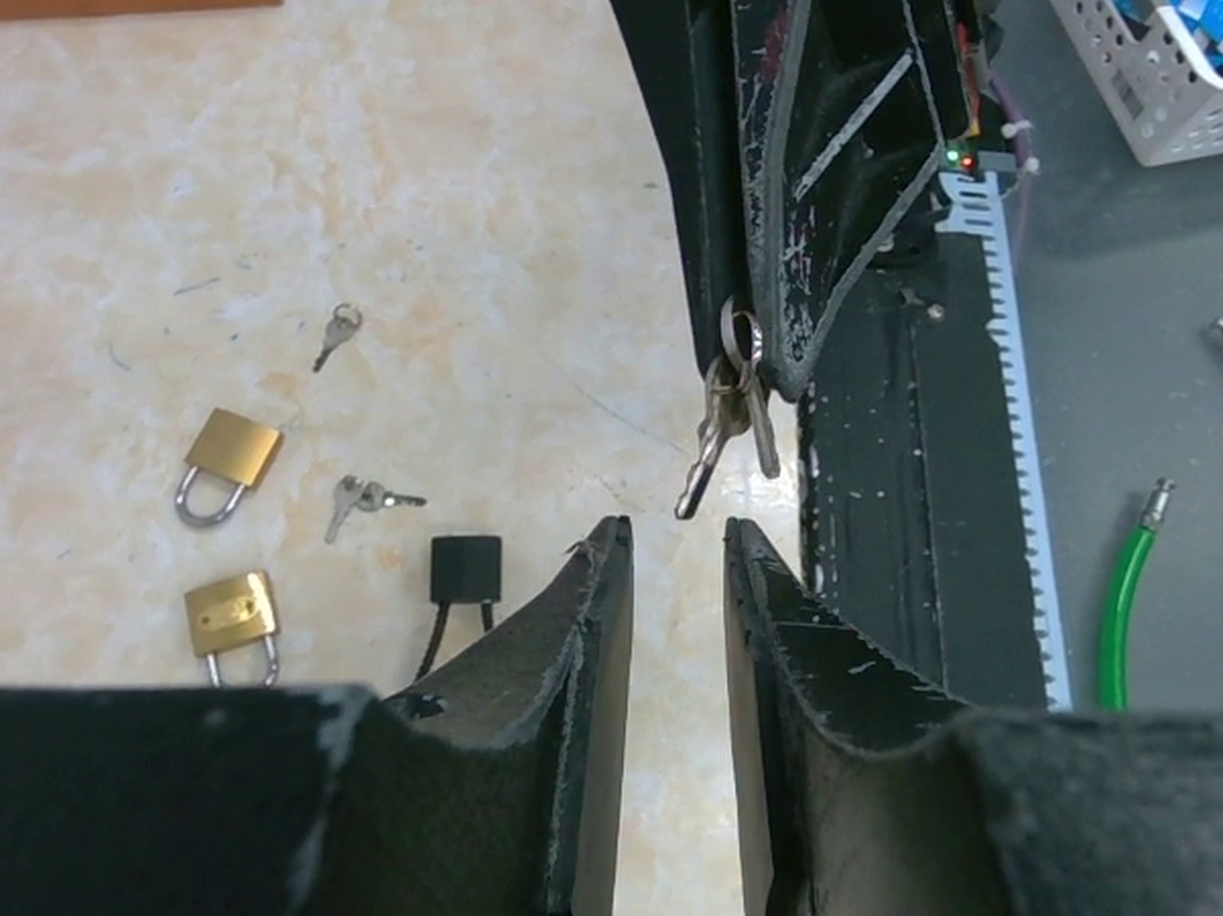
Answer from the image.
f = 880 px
What distance separates the silver key seen at (724, 423) from the brass padlock seen at (234, 447)? Report lengths in centimeters. No need to be exact.
Answer: about 36 cm
I'm about to grab the brass padlock seen at (234, 447). How wide is it? Report lengths in centimeters. No need to be exact.
Answer: about 4 cm
how long is the brass padlock seen at (234, 447)
Report lengths in centimeters. No need to be exact.
Answer: about 6 cm
